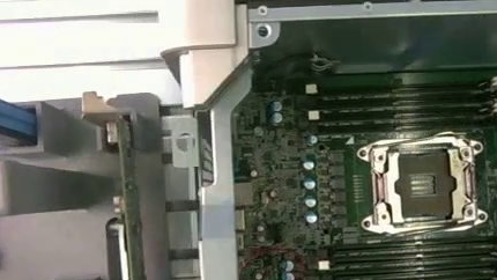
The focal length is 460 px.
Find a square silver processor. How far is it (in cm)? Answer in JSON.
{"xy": [423, 178], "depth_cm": 36.2}
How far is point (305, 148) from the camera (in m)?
0.362
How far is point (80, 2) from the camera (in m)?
0.382
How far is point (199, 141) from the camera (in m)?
0.227
